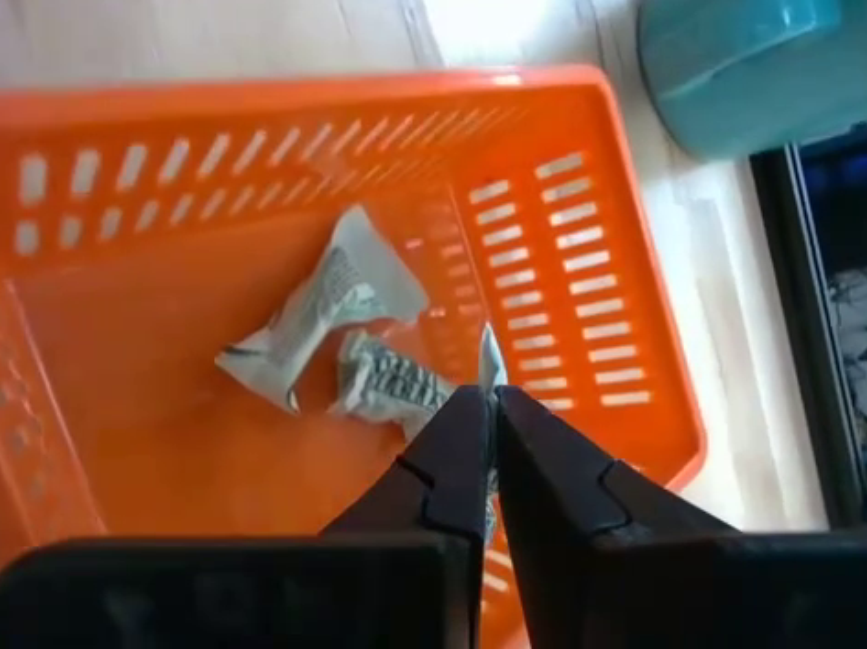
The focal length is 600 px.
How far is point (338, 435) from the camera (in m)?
0.155
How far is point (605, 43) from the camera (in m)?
0.266
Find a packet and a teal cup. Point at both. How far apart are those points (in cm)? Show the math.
Packet: at (362, 288), depth ≈ 15.4 cm
Teal cup: at (776, 65), depth ≈ 23.3 cm
Difference in the image plane ≈ 17.7 cm
Depth difference = 23.3 - 15.4 = 7.9 cm
Distance = √(difference in the image plane² + depth difference²) = √(17.7² + 7.9²) = 19.4 cm
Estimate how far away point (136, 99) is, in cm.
8.4
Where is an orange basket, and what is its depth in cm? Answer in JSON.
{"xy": [101, 224], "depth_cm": 11.2}
